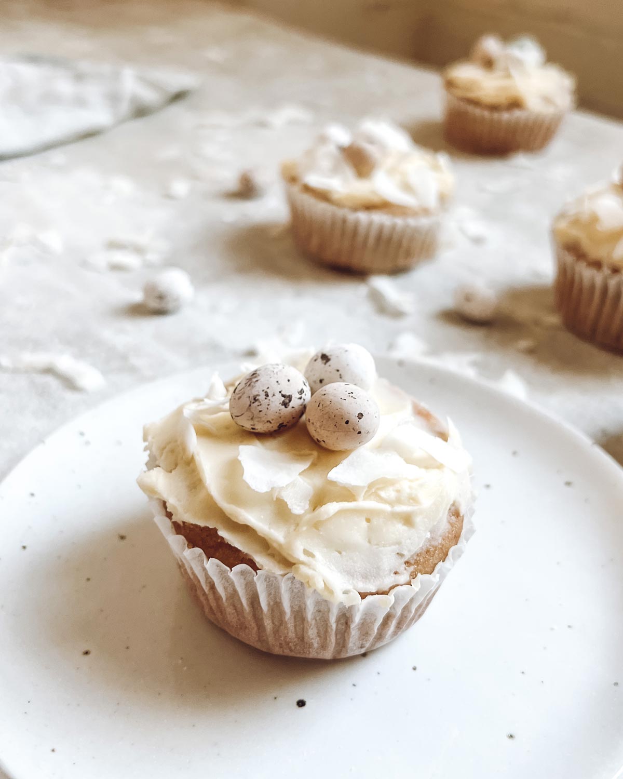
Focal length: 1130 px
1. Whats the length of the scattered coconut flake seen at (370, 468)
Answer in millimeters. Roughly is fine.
19
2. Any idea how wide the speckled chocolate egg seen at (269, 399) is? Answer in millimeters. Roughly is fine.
14
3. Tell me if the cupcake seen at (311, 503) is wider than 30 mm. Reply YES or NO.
YES.
